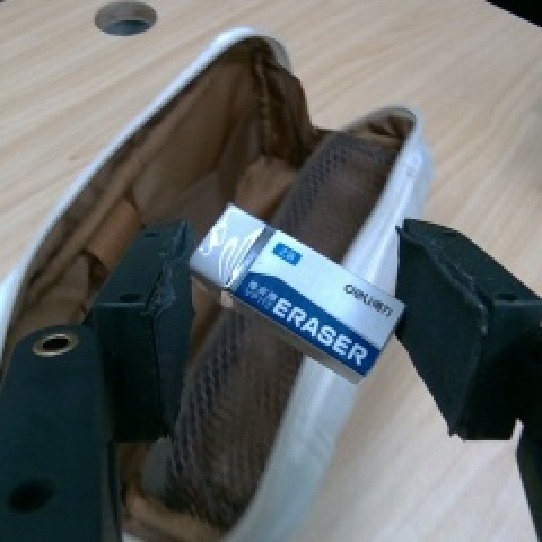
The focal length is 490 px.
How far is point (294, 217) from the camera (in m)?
0.232
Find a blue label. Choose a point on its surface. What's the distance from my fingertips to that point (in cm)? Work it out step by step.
Where the fingertips would meet: pixel (306, 299), depth ≈ 11.2 cm
Blue label: pixel (267, 294), depth ≈ 8.7 cm
Forward = object depth − fingertip depth = 8.7 − 11.2 = -2.5 cm
Right of the fingertips ≈ -0.9 cm
Down from the fingertips ≈ -0.2 cm
Total distance = √(forward² + right² + down²) = √((-2.5)² + (-0.9)² + (-0.2)²) = 2.7 cm
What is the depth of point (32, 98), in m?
0.343
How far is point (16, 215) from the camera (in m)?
0.288
